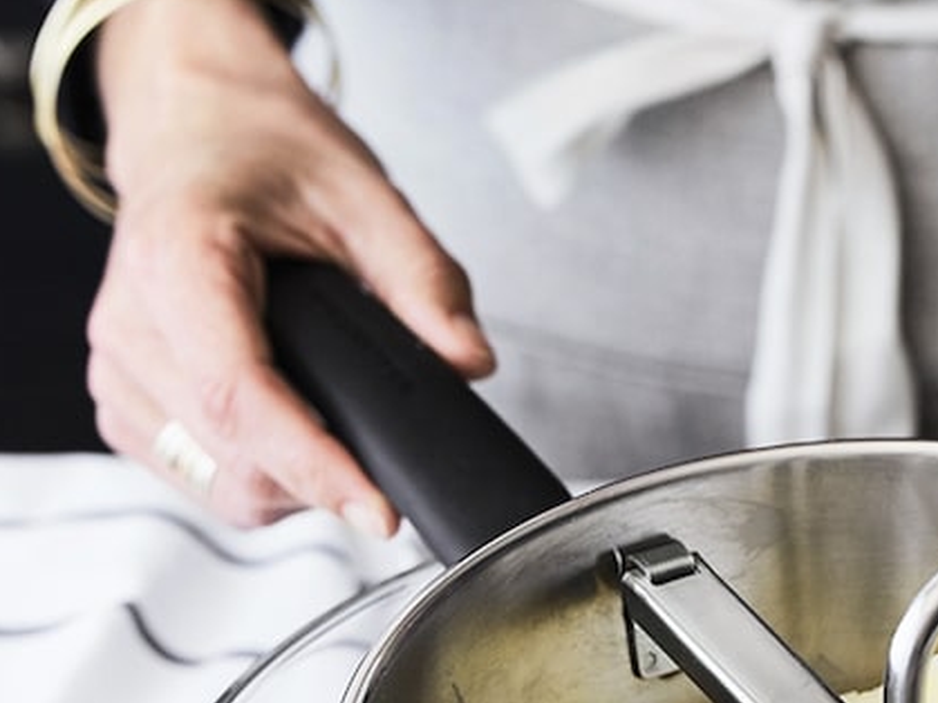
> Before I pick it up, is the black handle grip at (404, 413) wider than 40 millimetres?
no
